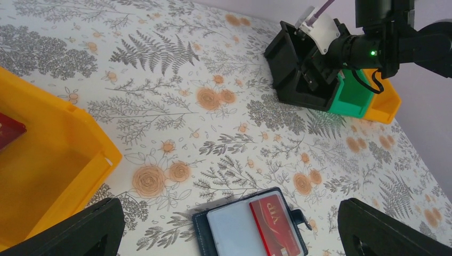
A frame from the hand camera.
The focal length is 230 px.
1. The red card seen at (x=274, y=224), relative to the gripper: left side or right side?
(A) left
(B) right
(B)
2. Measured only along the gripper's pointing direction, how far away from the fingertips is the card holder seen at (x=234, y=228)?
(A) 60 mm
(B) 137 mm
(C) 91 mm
(B)
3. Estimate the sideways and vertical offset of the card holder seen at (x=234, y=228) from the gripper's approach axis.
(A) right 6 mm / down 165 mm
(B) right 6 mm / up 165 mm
(A)
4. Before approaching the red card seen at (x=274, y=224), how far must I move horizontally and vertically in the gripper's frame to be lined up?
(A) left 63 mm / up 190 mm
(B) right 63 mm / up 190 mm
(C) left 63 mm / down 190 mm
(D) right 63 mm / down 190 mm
(D)
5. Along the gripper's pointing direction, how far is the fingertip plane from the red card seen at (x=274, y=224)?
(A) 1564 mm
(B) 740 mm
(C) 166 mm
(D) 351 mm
(C)
